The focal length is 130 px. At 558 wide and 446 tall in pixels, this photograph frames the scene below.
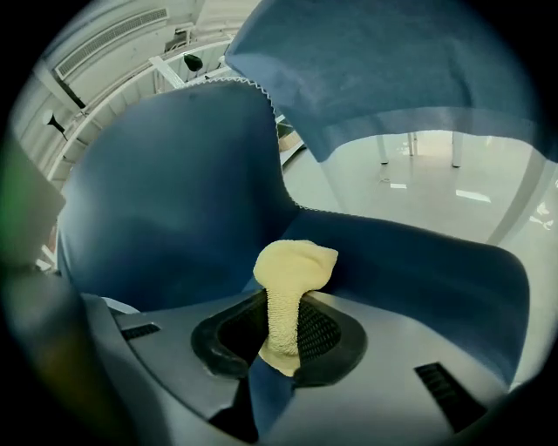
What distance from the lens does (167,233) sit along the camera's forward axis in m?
0.146

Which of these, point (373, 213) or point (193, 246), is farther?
point (373, 213)

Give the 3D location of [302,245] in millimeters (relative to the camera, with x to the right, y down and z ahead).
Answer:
(19, 21, 118)

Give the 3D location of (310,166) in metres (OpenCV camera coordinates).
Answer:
(0.307, -0.612, 1.350)

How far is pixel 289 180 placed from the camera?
4.531 feet

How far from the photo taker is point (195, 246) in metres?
0.168

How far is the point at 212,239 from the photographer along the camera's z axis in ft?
0.592

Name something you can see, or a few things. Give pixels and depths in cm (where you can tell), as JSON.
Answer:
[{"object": "backrest", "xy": [175, 192], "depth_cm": 14.6}, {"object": "yellow cloth", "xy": [296, 266], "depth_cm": 10.6}, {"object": "blue seat", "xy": [418, 262]}]

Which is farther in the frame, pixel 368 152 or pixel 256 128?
pixel 368 152

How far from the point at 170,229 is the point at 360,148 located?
4.584 feet

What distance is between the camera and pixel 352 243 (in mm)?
161

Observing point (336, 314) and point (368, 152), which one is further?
point (368, 152)

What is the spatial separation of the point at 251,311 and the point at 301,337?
0.051m

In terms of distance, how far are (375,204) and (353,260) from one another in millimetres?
661

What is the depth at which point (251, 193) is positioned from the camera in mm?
201

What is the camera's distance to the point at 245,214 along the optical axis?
202mm

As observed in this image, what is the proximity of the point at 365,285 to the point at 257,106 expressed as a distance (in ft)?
0.872

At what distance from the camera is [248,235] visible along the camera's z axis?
210mm
